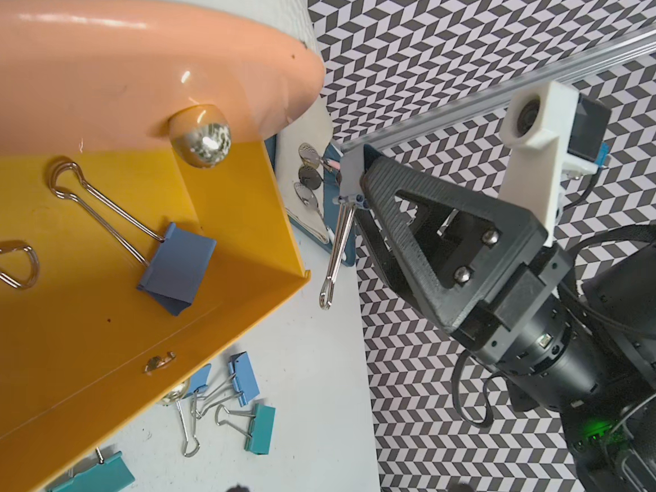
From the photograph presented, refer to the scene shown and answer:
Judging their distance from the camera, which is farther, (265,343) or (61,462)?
(265,343)

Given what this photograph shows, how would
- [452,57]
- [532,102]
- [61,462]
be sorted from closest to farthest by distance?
[61,462] < [532,102] < [452,57]

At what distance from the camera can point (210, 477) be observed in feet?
1.223

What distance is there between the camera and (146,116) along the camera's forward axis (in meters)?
0.135

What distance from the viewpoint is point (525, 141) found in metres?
0.211

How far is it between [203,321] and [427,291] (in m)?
0.156

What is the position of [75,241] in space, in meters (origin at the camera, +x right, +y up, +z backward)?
(-0.142, 0.001, -0.212)

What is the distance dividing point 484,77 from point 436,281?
0.684 metres

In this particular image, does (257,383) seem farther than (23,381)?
Yes

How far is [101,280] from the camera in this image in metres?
0.218

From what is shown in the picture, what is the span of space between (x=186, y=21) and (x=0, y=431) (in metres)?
0.181

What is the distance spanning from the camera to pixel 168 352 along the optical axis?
0.667 feet

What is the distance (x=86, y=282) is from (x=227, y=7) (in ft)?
0.561

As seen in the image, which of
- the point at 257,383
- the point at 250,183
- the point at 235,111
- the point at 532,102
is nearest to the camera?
the point at 235,111

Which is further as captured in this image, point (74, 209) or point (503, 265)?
point (74, 209)

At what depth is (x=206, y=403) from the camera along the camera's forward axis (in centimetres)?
38.9

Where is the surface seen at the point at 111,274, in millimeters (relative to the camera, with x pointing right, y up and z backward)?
(-130, -17, -225)

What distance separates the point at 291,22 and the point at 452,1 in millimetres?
531

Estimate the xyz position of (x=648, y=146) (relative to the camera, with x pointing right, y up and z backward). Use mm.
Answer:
(548, 159, -666)

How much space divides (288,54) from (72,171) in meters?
0.157

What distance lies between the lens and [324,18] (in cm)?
56.2

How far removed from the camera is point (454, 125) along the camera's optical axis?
820mm

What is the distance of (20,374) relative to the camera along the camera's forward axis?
17.4 centimetres
